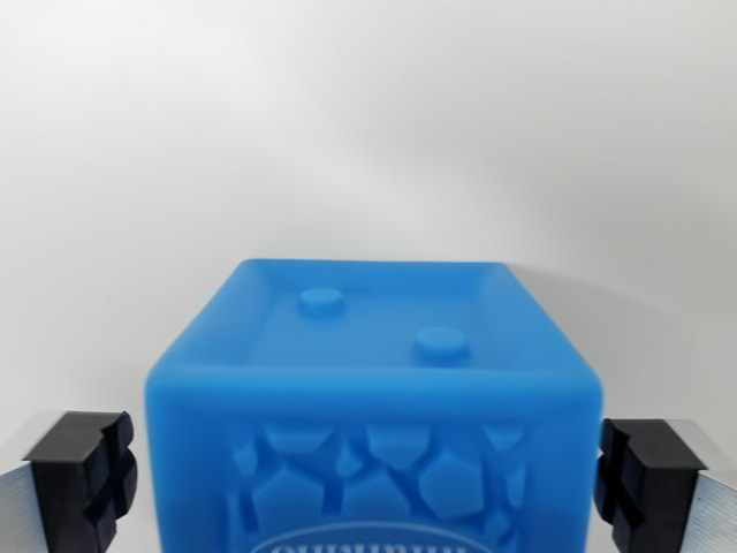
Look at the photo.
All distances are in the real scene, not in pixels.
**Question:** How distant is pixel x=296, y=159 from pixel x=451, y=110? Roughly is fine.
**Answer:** 31mm

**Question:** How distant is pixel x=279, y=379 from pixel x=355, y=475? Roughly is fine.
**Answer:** 16mm

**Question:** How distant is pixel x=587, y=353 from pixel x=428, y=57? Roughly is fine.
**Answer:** 68mm

